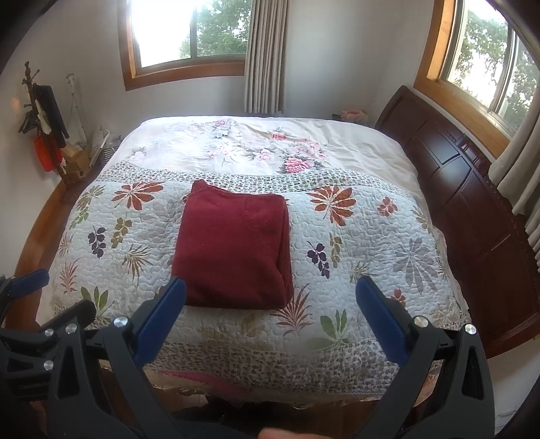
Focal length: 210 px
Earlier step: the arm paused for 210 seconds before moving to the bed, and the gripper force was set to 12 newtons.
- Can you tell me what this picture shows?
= A bedroom seen from above two black and blue robot grippers, with a dark red garment lying on a floral bedspread and windows beyond the bed.
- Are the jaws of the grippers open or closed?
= They are open.
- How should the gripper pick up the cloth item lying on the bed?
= Pinch it gently by an edge and lift slowly, so the bedspread underneath isn't dragged along.
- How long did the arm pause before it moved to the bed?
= 210 seconds
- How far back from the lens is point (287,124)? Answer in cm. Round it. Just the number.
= 126
